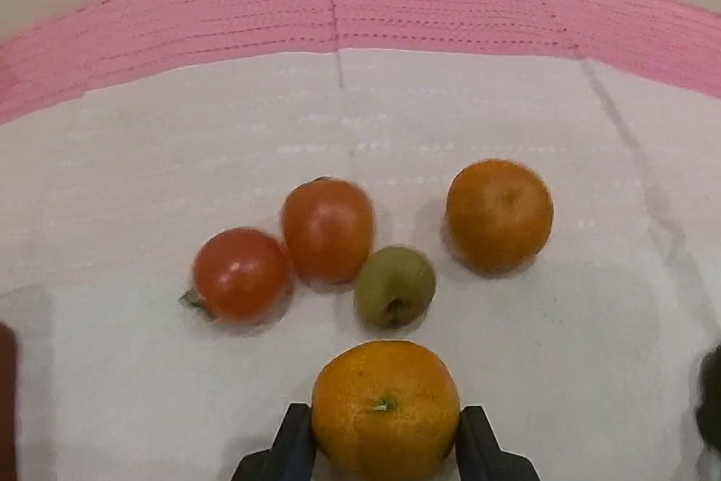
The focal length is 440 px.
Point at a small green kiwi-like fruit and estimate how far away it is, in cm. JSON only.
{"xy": [394, 286], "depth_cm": 13.2}
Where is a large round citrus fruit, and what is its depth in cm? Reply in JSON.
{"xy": [386, 412], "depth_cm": 10.4}
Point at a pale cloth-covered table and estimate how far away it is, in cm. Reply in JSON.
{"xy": [526, 332], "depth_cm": 14.9}
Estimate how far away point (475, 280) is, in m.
0.156
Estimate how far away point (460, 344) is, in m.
0.146
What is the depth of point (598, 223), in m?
0.171
